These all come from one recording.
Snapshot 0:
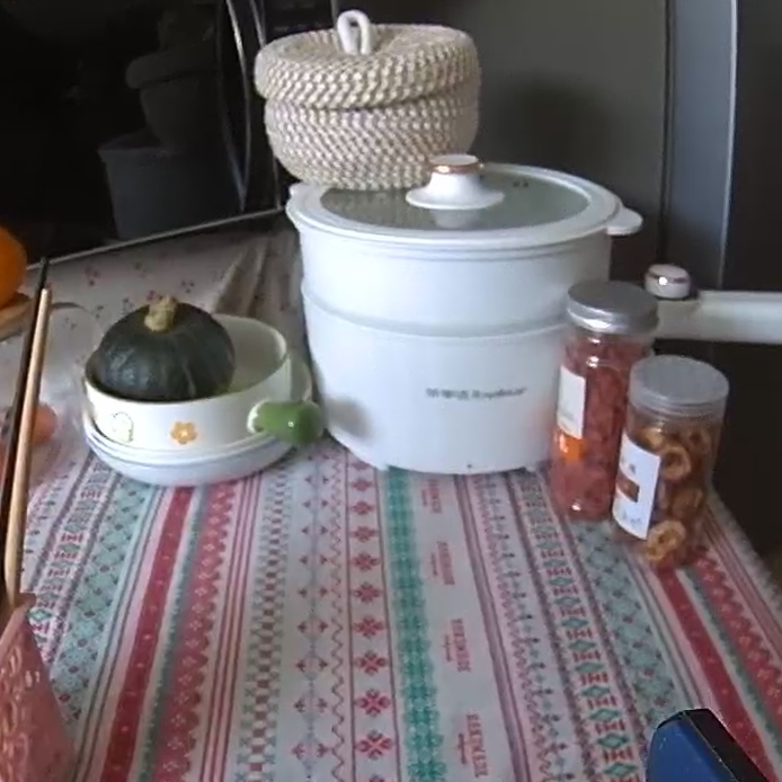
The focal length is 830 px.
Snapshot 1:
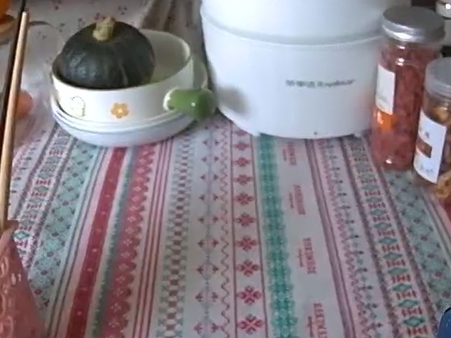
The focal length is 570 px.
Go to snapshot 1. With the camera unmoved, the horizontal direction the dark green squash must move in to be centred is right.
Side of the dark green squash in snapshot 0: left.
